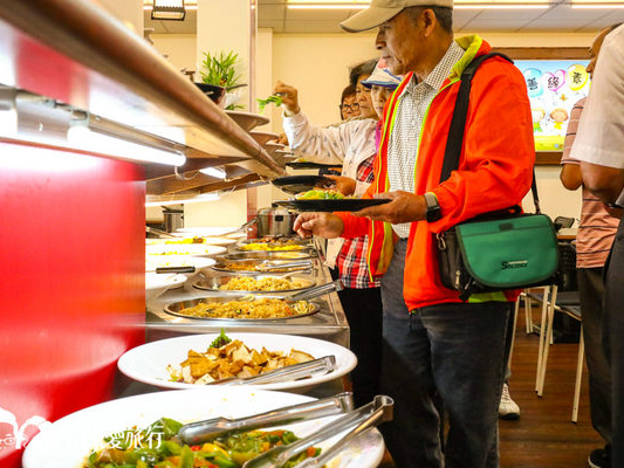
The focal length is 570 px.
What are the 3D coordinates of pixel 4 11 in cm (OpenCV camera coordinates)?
(-14, -10, 26)

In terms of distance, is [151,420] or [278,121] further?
[278,121]

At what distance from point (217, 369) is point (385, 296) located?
1060mm

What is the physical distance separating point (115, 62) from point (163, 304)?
5.64 ft

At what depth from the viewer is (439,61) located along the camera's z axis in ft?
6.63

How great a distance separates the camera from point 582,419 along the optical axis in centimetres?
402

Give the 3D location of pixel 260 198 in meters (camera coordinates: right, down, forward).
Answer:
(-0.80, -0.56, 8.89)

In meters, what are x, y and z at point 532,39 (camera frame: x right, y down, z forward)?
(3.30, -2.92, 8.63)

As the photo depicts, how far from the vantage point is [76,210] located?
3.55 feet

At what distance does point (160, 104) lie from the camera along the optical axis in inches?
20.9

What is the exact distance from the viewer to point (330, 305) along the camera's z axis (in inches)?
82.5

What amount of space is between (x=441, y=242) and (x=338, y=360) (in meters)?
0.61

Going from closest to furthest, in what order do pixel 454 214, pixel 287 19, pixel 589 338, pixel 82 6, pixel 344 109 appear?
1. pixel 82 6
2. pixel 454 214
3. pixel 589 338
4. pixel 344 109
5. pixel 287 19

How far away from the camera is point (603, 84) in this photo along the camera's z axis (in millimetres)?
1871

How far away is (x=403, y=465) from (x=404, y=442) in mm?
99

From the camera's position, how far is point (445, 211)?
5.69 feet

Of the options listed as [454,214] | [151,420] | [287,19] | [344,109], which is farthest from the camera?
[287,19]

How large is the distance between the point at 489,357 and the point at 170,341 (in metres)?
1.02

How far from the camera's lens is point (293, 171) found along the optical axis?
380 inches

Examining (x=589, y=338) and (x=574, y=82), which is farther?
(x=574, y=82)

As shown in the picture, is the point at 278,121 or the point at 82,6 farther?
the point at 278,121

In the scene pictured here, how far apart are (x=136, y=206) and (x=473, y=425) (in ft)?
4.15

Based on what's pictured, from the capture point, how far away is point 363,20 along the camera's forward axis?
6.63ft
